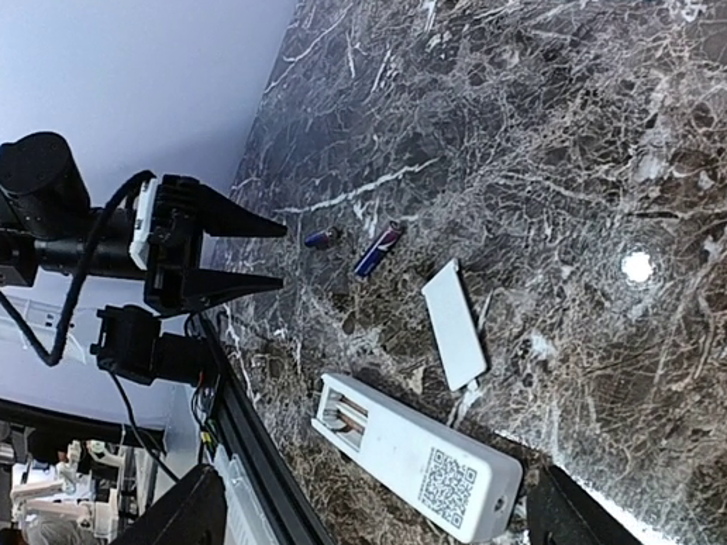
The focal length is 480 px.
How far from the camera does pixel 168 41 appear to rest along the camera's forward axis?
0.68 meters

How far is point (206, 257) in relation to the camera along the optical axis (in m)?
0.74

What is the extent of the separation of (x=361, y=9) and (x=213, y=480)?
1.556 ft

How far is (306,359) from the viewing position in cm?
36.3

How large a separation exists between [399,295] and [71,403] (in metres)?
0.73

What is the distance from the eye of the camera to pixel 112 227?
12.90 inches

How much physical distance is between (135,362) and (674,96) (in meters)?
0.57

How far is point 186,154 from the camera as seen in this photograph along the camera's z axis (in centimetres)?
73.4

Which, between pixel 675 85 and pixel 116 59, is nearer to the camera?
pixel 675 85

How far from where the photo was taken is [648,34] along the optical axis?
0.514ft

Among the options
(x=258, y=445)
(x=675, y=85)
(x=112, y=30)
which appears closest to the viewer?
(x=675, y=85)

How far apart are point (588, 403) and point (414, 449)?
0.08m

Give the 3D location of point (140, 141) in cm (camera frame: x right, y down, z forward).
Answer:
(-35.8, -20.5, 69.7)

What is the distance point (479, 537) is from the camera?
0.16 m

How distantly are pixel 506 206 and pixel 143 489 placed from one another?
105.0 centimetres

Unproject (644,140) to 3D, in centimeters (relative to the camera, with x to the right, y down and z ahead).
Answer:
(10.5, -4.9, 15.5)

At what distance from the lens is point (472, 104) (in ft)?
0.83

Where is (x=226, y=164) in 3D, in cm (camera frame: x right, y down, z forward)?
(-22.7, -17.7, 76.0)

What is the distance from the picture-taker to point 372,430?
9.08 inches

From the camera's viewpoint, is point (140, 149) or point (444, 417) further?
point (140, 149)

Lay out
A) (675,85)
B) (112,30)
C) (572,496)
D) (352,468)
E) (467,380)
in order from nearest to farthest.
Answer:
1. (572,496)
2. (675,85)
3. (467,380)
4. (352,468)
5. (112,30)

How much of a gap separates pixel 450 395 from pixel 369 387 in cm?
5.4

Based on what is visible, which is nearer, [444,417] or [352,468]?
[444,417]
